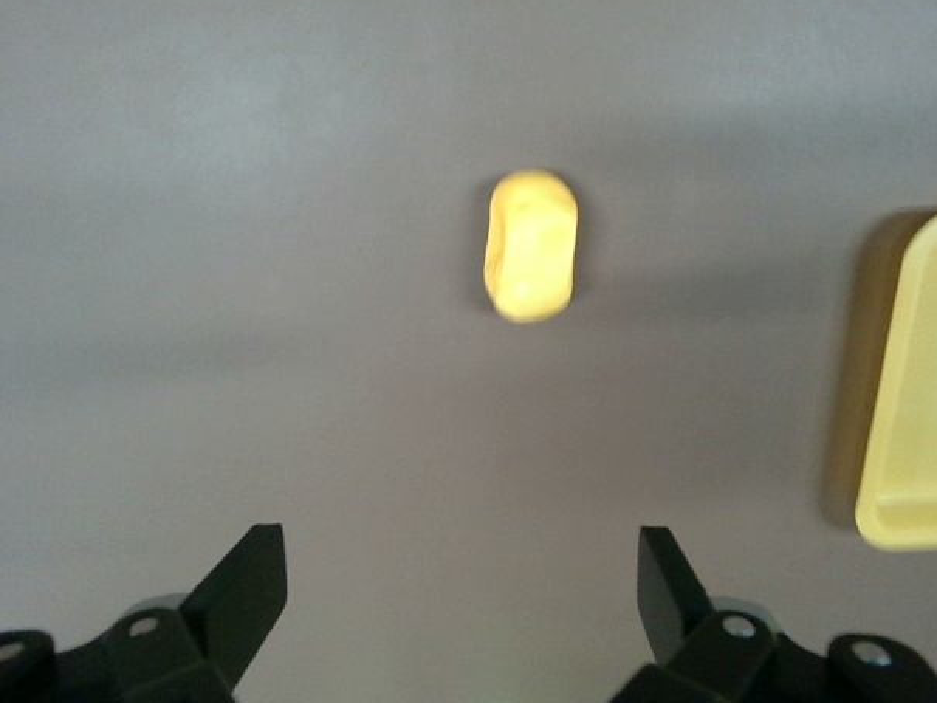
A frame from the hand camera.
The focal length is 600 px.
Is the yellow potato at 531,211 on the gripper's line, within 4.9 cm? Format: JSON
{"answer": false}
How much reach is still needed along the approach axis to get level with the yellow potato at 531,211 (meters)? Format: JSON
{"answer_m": 0.185}
